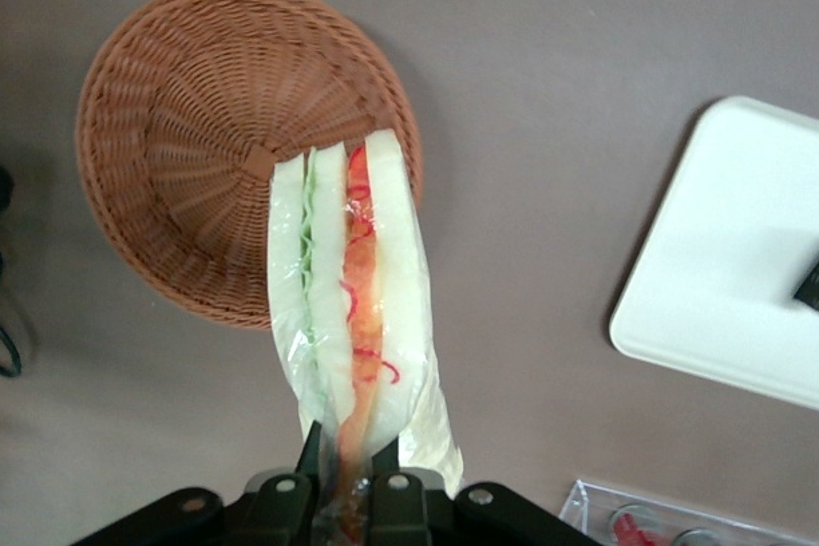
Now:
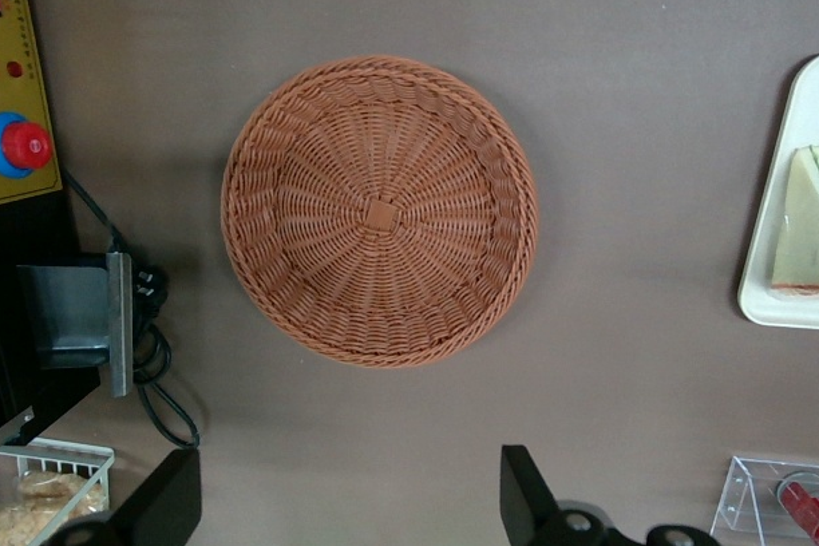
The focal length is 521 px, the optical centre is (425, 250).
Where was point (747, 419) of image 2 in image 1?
[597, 446]
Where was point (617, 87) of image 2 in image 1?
[531, 84]
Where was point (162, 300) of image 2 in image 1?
[2, 206]
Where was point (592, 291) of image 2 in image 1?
[470, 289]
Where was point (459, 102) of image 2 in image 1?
[359, 57]
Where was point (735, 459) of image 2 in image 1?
[578, 483]
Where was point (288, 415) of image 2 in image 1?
[129, 360]
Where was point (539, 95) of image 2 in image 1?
[452, 74]
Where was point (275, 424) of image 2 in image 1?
[112, 368]
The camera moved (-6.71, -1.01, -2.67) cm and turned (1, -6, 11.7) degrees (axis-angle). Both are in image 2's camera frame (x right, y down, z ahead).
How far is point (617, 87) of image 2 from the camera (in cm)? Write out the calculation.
In image 1: (531, 84)
Lens distortion: small
Corrected for the turn = (531, 84) rotated by (-1, 6, -11.7) degrees = (552, 66)
Disparity in x = 552 - 617 = -65 px
Pixels from centre = 552 - 425 = 127 px
Depth = (focal length × move right - pixels from centre × move ahead) / disparity = (521 × (-6.71) - 127 × (-2.67)) / (-65) = (-3495.91 - (-339.09)) / (-65) = -3156.82 / (-65) = 48.6 cm
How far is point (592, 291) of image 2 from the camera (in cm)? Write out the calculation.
In image 1: (470, 289)
Lens distortion: small
Corrected for the turn = (470, 289) rotated by (-1, 6, -11.7) degrees = (533, 283)
Disparity in x = 533 - 592 = -59 px
Pixels from centre = 533 - 425 = 108 px
Depth = (focal length × move right - pixels from centre × move ahead) / disparity = (521 × (-6.71) - 108 × (-2.67)) / (-59) = (-3495.91 - (-288.36)) / (-59) = -3207.55 / (-59) = 54.4 cm
